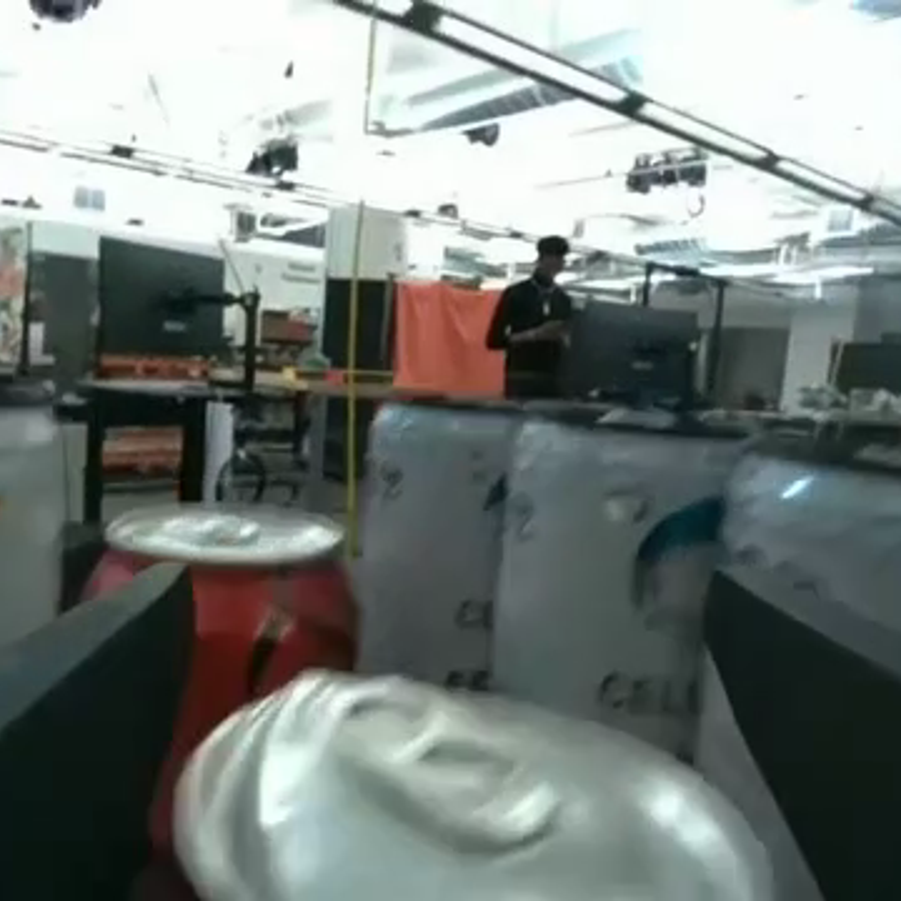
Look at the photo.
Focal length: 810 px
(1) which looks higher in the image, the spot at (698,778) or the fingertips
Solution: the fingertips
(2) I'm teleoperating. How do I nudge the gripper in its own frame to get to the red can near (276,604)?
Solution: left by 3.2 cm, down by 3.1 cm, forward by 5.2 cm
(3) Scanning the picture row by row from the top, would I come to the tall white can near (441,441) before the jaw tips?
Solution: yes
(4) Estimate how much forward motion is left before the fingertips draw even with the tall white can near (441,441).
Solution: approx. 9.5 cm
